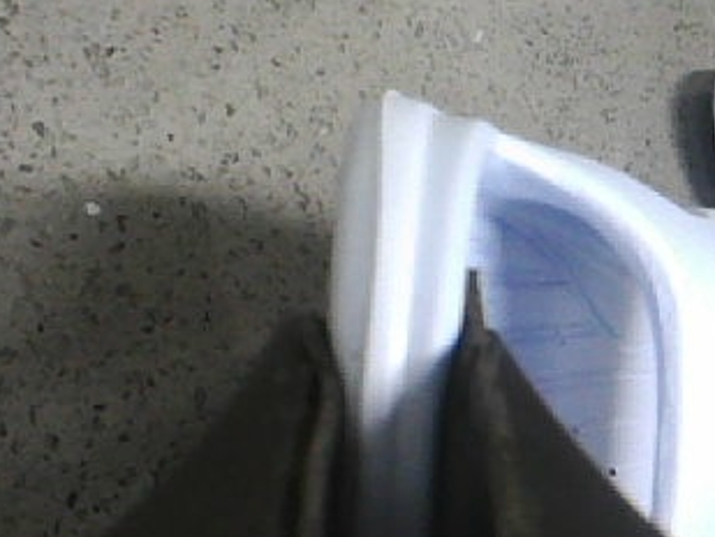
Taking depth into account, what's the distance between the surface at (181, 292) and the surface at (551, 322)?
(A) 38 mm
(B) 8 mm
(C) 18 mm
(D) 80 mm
D
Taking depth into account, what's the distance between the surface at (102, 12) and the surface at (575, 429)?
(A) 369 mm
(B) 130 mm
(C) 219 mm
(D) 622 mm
B
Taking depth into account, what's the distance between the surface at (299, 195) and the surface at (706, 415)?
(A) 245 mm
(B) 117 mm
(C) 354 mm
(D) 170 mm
B
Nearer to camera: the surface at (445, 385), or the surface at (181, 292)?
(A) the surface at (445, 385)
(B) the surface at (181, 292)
A
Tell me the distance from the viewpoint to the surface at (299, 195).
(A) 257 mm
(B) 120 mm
A
